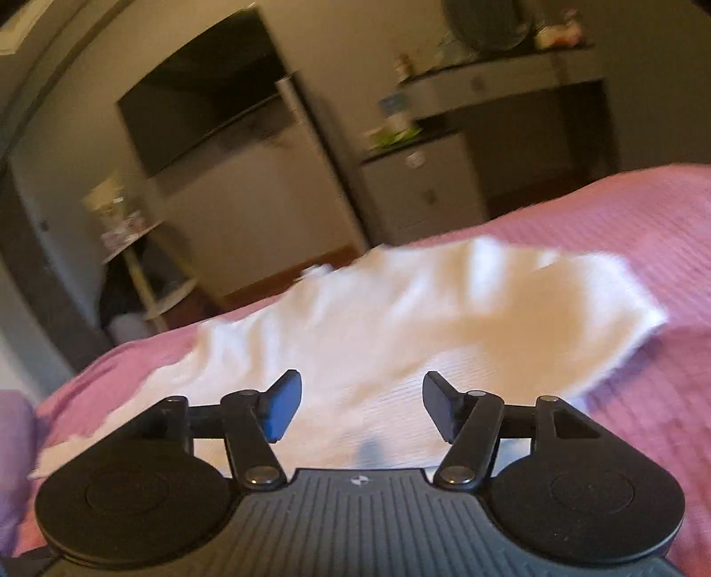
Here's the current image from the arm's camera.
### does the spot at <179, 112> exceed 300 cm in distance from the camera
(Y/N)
N

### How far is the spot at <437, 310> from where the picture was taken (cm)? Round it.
Its depth is about 28 cm.

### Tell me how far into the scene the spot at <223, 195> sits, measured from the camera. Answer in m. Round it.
1.65 m.

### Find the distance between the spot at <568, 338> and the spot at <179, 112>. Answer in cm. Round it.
That's roughly 191 cm.

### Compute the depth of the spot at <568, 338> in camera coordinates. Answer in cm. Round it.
Close to 18 cm.

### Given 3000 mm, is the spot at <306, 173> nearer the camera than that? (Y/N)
Y

